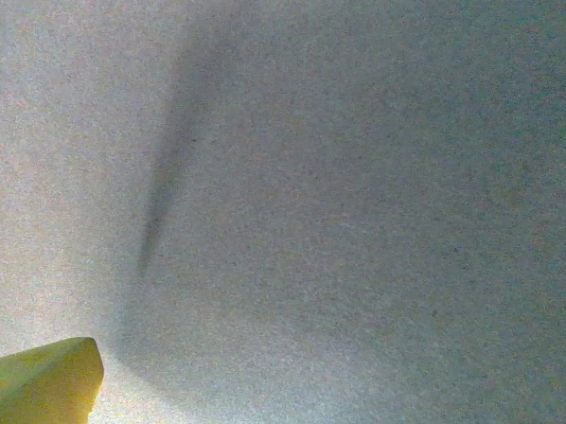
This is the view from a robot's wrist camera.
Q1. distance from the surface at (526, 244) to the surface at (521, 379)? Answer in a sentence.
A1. They're about 2.5 cm apart.

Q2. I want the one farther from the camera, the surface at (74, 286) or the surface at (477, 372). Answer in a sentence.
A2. The surface at (74, 286) lies farther out.

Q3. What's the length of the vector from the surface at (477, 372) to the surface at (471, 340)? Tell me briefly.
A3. 0.6 cm or so.

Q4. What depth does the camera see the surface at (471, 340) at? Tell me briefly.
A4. Roughly 7.1 cm.

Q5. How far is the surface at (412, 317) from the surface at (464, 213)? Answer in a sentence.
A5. That's roughly 2.3 cm.

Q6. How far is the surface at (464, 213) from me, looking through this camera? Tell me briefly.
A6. Roughly 7.0 cm.

